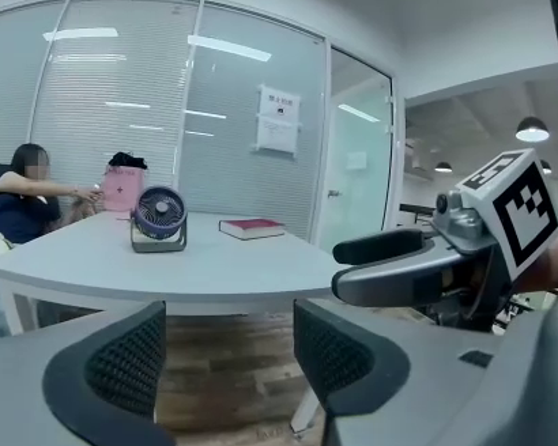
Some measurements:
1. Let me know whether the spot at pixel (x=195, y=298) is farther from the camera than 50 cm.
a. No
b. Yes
a.
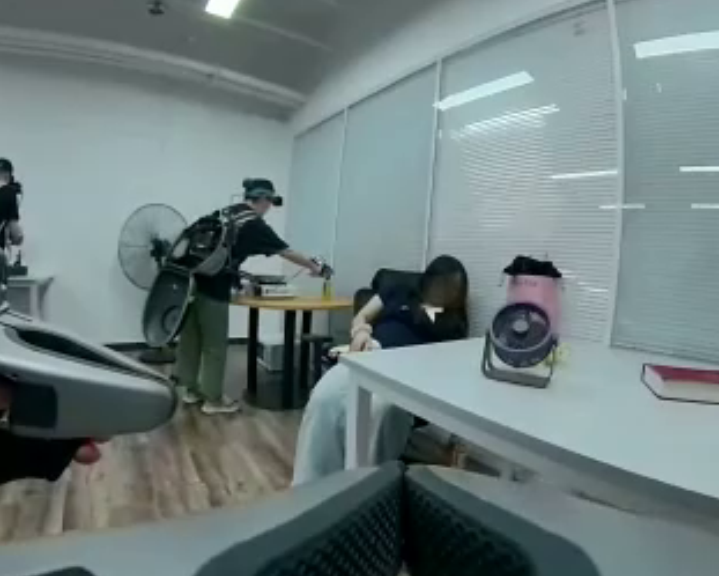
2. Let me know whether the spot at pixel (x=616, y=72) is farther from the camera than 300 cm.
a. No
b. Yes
a.
